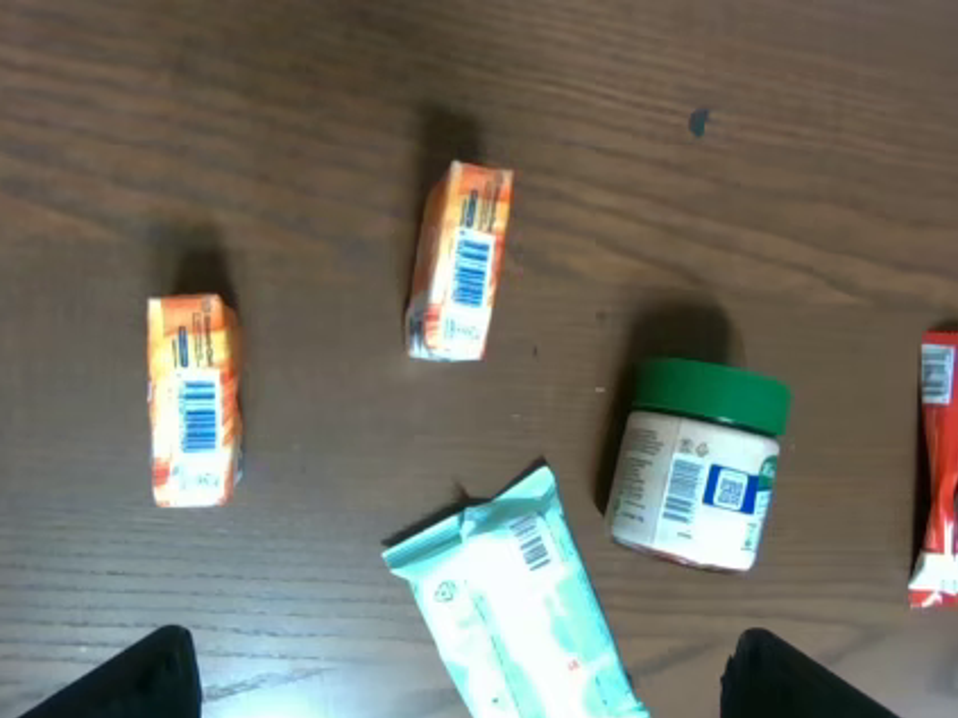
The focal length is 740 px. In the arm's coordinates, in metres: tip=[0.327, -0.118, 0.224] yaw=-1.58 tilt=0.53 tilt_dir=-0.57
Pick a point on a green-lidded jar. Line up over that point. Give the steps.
Green-lidded jar: at (710, 408)
Where the gripper would land: (292, 476)
Gap right in the image ≈ 0.163 m
Gap up in the image ≈ 0.031 m
Image right, in the arm's axes = (cos(yaw), sin(yaw)) = (cos(-1.58), sin(-1.58)) = (-0.009, -1.000)
Image up, in the arm's axes = (-sin(yaw), cos(yaw)) = (1.000, -0.009)
Move = gap right · image right + gap up · image up = 0.163 · (-0.009, -1.000) + 0.031 · (1.000, -0.009) = (0.030, -0.163) m
Goal = tip + move = (0.327, -0.118) + (0.030, -0.163) = (0.357, -0.281) m
Length of the move = √(0.030² + (-0.163)²) = 0.166 m
Lined up before the move (within 0.02 m)? 0.166 ≥ 0.02, so no
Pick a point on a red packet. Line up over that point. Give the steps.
Red packet: at (956, 352)
Where the gripper would land: (292, 476)
Gap right in the image ≈ 0.352 m
Gap up in the image ≈ 0.063 m
Image right, in the arm's axes = (cos(yaw), sin(yaw)) = (cos(-1.58), sin(-1.58)) = (-0.009, -1.000)
Image up, in the arm's axes = (-sin(yaw), cos(yaw)) = (1.000, -0.009)
Move = gap right · image right + gap up · image up = 0.352 · (-0.009, -1.000) + 0.063 · (1.000, -0.009) = (0.060, -0.353) m
Goal = tip + move = (0.327, -0.118) + (0.060, -0.353) = (0.387, -0.471) m
Length of the move = √(0.060² + (-0.353)²) = 0.358 m
Lined up before the move (within 0.02 m)? 0.358 ≥ 0.02, so no
